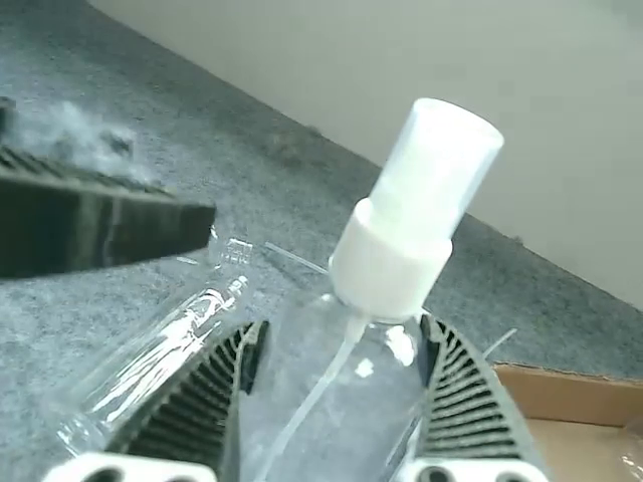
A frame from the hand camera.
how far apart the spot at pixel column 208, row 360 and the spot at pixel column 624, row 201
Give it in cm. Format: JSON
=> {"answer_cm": 41.7}
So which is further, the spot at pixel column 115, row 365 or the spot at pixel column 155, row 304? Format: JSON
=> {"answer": "spot at pixel column 155, row 304"}
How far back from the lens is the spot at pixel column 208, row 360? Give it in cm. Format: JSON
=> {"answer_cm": 10.0}
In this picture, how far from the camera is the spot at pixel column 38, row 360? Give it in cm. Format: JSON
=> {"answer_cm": 21.6}
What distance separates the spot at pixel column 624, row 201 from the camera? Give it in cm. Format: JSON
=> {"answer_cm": 40.0}
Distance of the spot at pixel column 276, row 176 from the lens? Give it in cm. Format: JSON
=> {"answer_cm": 41.9}
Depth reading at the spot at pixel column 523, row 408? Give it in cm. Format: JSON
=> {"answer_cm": 27.1}
